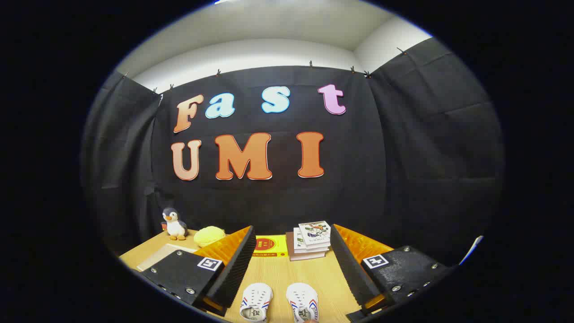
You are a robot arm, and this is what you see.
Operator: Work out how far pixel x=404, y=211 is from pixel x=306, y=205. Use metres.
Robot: 0.704 m
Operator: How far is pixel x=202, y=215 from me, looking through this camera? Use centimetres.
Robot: 85.5 cm
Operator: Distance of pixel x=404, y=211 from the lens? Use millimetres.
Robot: 754 mm
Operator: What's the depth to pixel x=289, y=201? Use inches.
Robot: 35.0 in
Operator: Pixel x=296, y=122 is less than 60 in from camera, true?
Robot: Yes
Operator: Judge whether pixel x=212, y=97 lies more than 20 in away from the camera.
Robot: Yes
